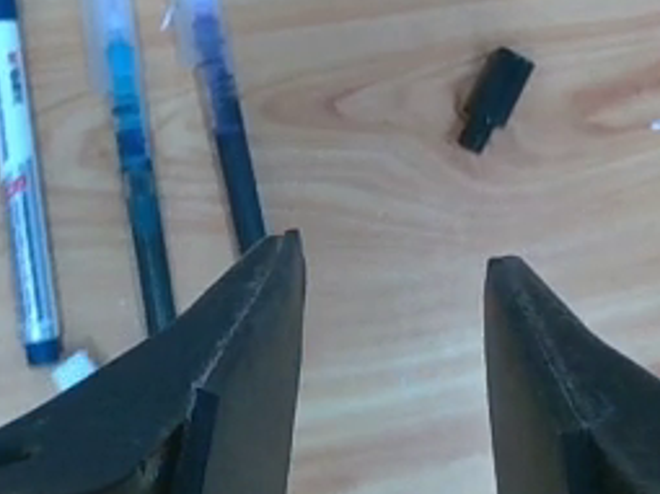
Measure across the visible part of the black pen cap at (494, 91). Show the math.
Actual size ≈ 3.4 cm
Edges: (466, 149), (514, 52)
Apparent size = sqrt((514 - 466)^2 + (149 - 52)^2) = 108 px
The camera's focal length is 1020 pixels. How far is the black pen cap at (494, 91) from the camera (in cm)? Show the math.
Distance = focal length * actual size / apparent size = 1020 * 3.4 / 108 = 32.1 cm
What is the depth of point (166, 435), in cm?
7.9
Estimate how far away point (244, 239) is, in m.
0.303
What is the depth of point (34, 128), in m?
0.300
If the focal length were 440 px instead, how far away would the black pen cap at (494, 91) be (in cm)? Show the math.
Distance = focal length * actual size / apparent size = 440 * 3.4 / 108 = 13.9 cm
